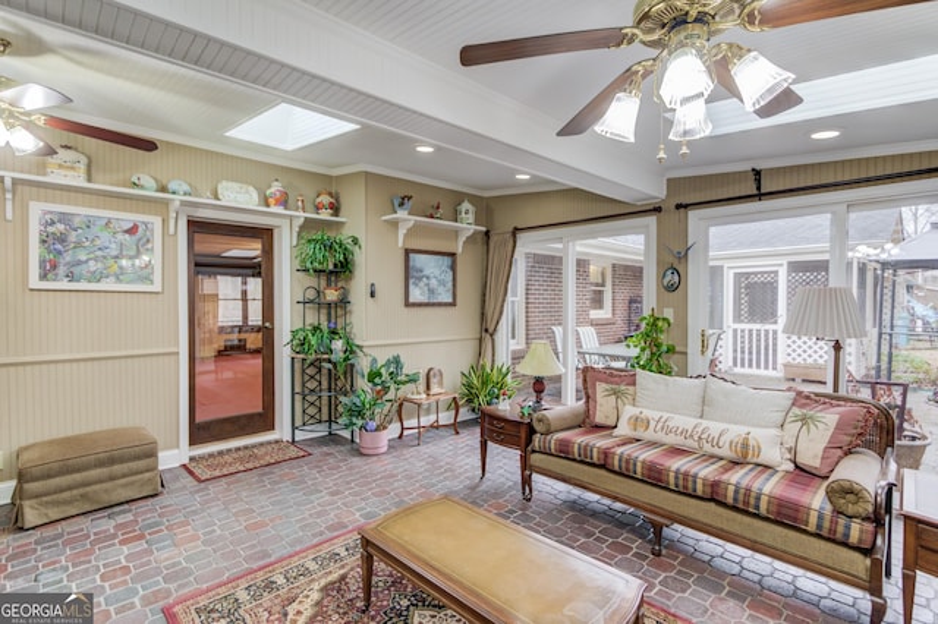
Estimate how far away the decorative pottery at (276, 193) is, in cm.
433.6
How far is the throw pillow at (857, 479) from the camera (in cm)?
204.3
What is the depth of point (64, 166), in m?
3.34
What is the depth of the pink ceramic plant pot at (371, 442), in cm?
425.4
